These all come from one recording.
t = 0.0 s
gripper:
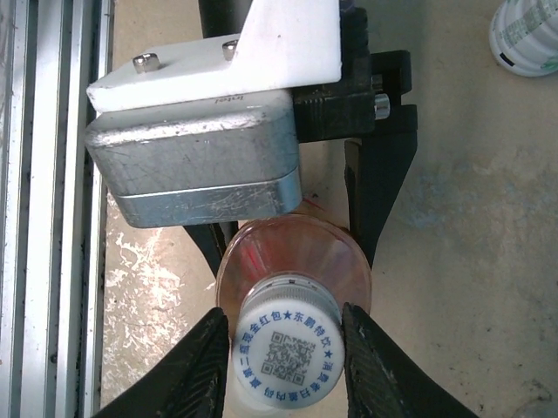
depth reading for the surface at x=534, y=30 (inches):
8.8
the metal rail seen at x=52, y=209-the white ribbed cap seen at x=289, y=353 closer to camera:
white ribbed cap
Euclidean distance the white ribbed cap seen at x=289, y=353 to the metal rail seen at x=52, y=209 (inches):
10.8
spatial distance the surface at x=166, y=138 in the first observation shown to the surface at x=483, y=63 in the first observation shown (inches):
11.6
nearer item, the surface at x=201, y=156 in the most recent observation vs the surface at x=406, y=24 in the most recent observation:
surface at x=201, y=156 in the most recent observation
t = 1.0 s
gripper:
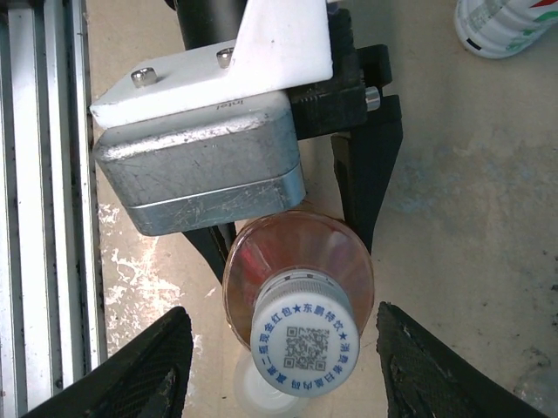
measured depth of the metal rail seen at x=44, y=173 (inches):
11.1
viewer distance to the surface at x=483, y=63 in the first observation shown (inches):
10.6
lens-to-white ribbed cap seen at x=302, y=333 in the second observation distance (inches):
3.5
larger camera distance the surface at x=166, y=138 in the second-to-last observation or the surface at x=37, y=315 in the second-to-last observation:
surface at x=37, y=315 in the second-to-last observation
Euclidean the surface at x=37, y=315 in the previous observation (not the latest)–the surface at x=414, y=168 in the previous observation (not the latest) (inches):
13.0
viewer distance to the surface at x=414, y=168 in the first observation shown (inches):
10.7
